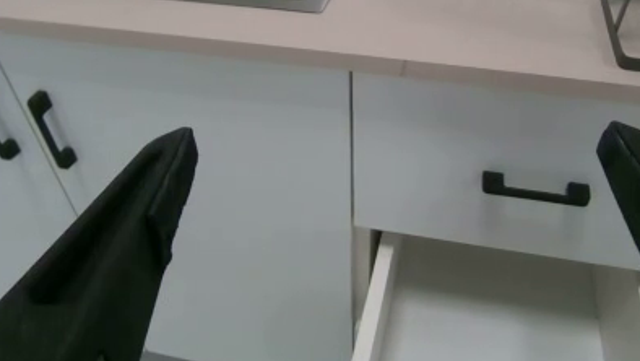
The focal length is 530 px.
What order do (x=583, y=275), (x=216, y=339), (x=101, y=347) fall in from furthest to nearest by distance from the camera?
1. (x=216, y=339)
2. (x=583, y=275)
3. (x=101, y=347)

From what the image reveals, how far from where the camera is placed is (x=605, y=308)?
676 millimetres

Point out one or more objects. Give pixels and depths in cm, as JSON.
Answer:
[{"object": "white drawer", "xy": [497, 348], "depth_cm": 68.3}]

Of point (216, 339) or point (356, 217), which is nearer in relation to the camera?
point (356, 217)

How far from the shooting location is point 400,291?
0.75 m

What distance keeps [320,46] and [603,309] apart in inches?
20.67

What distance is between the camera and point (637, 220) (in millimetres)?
110

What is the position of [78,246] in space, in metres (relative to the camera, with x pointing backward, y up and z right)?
(-0.090, -0.011, -0.039)

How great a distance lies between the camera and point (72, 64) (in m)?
0.56

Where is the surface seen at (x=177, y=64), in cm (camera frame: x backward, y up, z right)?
(-52.1, 11.1, -13.5)

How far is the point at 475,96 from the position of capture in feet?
1.51

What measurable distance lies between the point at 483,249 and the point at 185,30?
53.1 cm

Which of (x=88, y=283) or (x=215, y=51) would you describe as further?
(x=215, y=51)

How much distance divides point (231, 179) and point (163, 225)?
511 mm

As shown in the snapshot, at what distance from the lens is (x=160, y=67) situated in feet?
1.74

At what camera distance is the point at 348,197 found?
58.7 centimetres

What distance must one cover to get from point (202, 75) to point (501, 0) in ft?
1.01

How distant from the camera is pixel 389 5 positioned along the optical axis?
51.9cm
